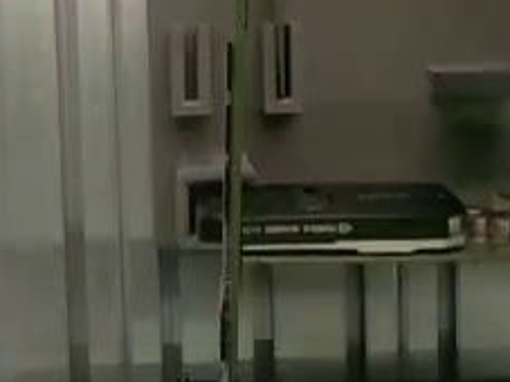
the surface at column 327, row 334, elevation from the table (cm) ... 0.0
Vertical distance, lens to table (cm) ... 37.4
